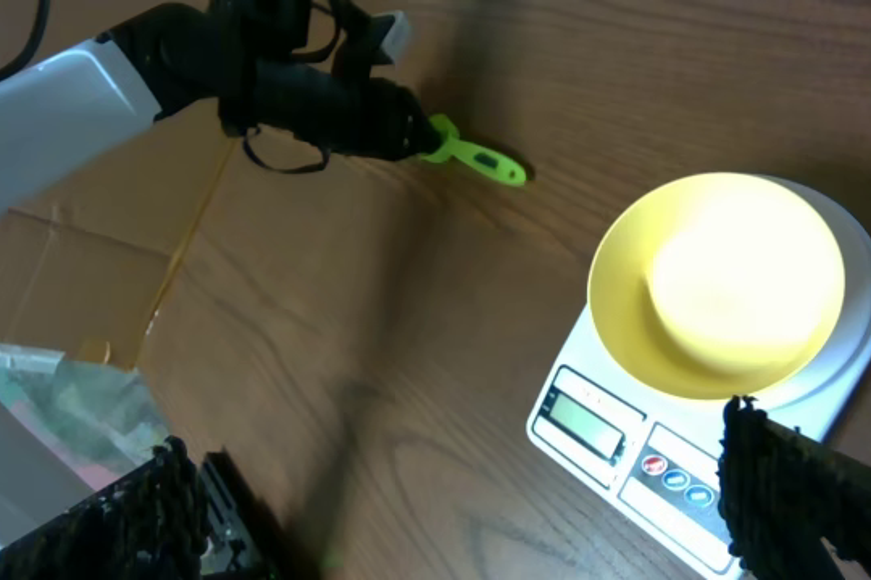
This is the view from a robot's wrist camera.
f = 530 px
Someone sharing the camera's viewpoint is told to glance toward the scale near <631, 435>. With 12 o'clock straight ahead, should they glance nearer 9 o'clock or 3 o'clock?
3 o'clock.
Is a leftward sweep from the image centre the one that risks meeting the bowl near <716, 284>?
No.
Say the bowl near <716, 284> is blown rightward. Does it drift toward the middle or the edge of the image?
The edge.
